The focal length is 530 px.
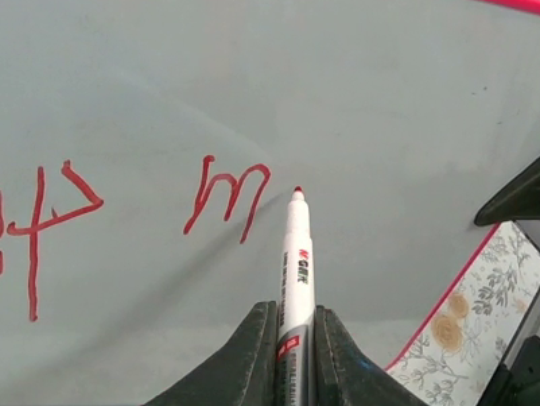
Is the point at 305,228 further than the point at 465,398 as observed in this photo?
No

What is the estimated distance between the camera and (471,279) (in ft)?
1.816

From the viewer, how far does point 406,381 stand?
0.440 m

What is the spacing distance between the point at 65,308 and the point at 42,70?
86mm

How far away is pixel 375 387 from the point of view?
3.29 inches

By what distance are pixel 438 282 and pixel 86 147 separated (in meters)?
0.263

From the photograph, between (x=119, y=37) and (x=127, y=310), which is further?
(x=127, y=310)

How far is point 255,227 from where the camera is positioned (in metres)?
0.208

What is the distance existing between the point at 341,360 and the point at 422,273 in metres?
0.238

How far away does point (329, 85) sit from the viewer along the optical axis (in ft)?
0.593

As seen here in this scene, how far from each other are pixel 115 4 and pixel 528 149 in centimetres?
23.9

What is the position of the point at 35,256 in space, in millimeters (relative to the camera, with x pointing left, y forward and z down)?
(71, 164, 17)

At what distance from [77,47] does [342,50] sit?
0.268 feet

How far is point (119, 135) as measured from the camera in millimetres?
153

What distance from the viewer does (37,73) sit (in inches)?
5.18

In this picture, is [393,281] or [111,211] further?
[393,281]

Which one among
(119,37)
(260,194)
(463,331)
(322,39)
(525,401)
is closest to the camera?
(119,37)

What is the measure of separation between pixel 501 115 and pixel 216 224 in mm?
149

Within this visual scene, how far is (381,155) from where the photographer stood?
0.726 ft

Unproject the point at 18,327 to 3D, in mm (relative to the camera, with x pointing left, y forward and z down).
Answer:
(84, 177, 41)

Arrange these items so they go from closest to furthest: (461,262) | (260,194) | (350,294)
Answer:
1. (260,194)
2. (350,294)
3. (461,262)

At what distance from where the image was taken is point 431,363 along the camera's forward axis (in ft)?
1.523

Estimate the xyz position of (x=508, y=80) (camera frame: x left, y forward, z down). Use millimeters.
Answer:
(-106, 234, -54)
